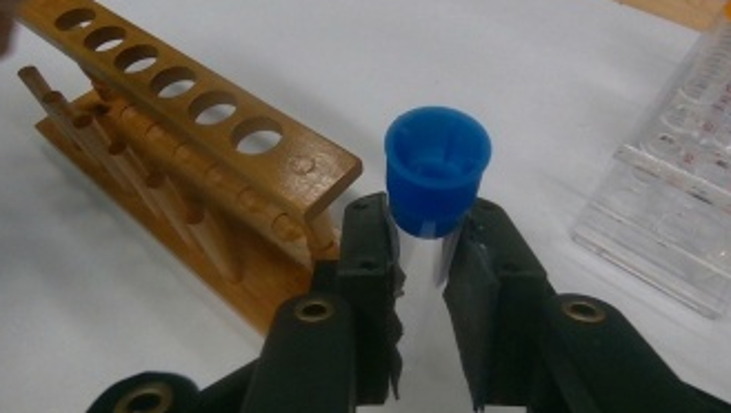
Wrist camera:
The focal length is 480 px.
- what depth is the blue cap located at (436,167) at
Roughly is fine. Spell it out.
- seventy-three millimetres
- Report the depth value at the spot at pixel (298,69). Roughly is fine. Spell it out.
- three hundred seventy millimetres
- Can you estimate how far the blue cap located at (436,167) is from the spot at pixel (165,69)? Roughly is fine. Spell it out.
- two hundred nine millimetres
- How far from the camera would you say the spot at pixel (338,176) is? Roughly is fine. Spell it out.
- one hundred ninety-four millimetres
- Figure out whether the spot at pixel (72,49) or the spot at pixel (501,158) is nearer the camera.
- the spot at pixel (72,49)
